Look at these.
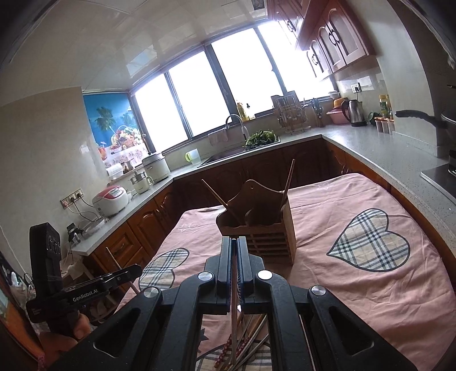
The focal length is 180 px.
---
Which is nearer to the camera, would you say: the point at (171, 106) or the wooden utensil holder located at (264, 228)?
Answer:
The wooden utensil holder located at (264, 228).
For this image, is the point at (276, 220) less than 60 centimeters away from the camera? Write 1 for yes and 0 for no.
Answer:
1
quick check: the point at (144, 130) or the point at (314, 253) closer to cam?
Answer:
The point at (314, 253).
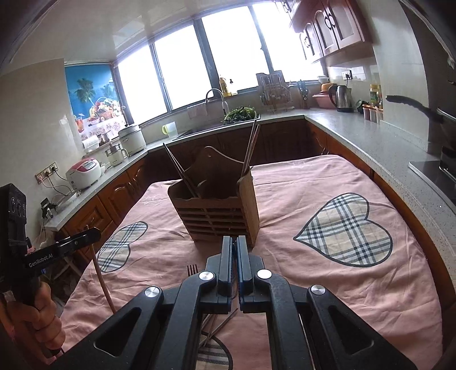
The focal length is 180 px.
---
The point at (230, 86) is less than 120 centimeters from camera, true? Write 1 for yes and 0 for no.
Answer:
0
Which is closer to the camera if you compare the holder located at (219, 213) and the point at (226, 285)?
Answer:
The point at (226, 285).
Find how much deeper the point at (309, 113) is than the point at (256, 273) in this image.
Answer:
108.7 centimeters.
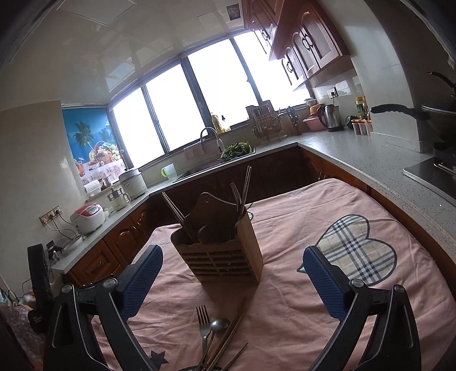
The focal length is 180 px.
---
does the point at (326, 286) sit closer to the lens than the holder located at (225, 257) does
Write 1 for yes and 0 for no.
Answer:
1
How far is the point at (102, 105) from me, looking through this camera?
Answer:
183.3 centimeters.
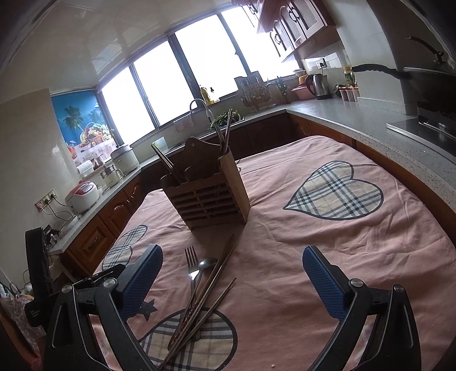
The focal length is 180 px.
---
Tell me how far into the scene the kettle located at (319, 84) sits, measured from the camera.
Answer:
108.5 centimeters.
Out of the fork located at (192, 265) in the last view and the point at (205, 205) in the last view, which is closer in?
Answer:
The fork located at (192, 265) in the last view.
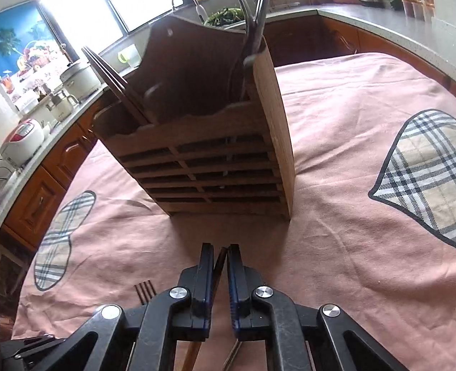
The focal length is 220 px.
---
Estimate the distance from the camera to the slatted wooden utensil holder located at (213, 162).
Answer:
16.2 centimeters.
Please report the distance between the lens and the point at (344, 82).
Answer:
31.1 centimeters.
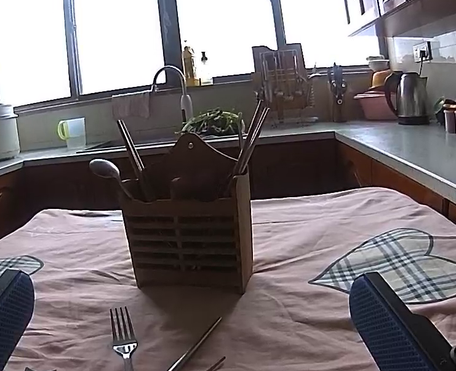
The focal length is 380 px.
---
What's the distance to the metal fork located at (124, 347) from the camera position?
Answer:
33.7 centimeters.
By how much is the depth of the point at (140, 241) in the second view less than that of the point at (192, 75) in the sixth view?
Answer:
164.2 centimeters.
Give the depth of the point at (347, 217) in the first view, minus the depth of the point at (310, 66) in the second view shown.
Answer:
-104.2 centimeters.
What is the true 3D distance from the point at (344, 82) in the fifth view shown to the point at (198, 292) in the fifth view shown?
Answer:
38.4 centimeters.
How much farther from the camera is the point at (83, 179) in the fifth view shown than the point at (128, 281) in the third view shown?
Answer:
34.3 centimeters.
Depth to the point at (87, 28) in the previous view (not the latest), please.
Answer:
143.9 centimeters.
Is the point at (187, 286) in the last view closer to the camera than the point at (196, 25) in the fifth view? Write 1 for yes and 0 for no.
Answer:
0
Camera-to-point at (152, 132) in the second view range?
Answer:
201.0 centimeters.
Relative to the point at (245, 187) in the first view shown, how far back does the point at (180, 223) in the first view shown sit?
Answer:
35.3 centimeters.
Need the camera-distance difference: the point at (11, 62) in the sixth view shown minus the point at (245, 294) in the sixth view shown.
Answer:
183.8 centimeters.
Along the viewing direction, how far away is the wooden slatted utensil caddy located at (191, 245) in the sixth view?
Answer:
44.3 centimeters.
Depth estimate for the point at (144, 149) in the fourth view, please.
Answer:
205.8 centimeters.
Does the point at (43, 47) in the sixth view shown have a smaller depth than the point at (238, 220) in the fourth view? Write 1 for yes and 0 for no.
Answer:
0
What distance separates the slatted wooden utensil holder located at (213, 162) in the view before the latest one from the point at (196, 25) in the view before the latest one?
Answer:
11.1 centimeters.
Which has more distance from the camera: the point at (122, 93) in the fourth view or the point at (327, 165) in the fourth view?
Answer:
The point at (122, 93) in the fourth view.
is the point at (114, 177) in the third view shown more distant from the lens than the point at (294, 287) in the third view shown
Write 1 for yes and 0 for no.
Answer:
1
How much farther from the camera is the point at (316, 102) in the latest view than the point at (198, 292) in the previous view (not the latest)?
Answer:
180.2 centimeters.
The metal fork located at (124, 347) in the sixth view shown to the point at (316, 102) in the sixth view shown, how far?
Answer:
173.9 centimeters.
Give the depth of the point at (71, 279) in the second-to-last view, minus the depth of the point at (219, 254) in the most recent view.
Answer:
-21.3 centimeters.
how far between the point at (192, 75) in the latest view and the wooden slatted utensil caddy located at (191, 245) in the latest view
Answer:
175.8 centimeters.
